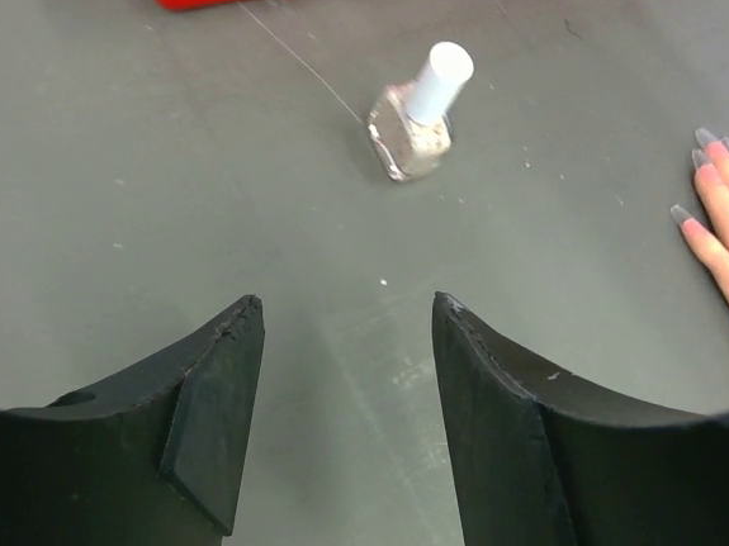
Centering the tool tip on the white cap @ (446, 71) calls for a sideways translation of 3.5 cm to the right.
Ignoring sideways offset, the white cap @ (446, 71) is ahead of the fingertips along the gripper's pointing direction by 7.9 cm.
